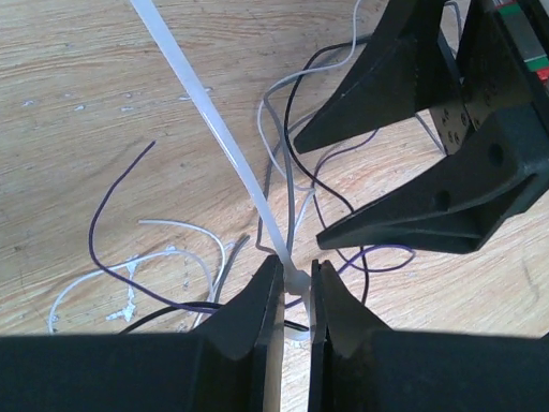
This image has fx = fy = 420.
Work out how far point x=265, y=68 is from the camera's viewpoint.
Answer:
31.2 centimeters
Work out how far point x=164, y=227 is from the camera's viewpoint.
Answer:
27.1 centimeters
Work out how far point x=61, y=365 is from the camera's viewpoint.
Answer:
3.4 centimeters
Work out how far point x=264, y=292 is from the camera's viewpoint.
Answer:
10.7 centimeters
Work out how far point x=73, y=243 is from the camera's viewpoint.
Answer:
25.2 centimeters
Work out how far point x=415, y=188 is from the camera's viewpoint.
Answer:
17.3 centimeters
